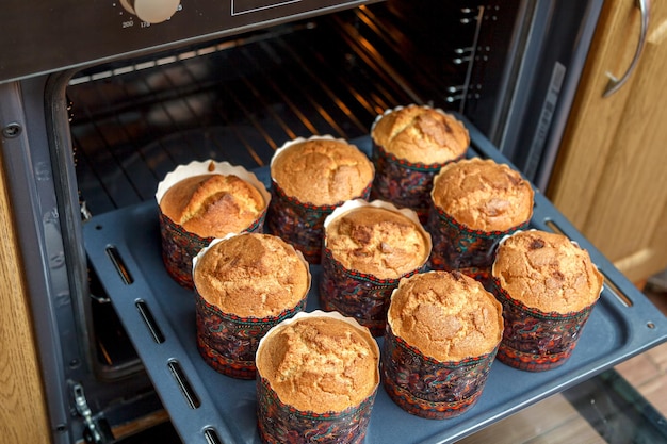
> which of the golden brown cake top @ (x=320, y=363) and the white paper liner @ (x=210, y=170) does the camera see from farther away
The more distant is the white paper liner.
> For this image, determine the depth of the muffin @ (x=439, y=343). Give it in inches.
Somewhere near 39.5 inches.
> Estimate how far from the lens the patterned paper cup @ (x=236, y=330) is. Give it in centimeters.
That's 102.3 centimeters.
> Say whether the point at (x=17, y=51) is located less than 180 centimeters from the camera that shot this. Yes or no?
yes
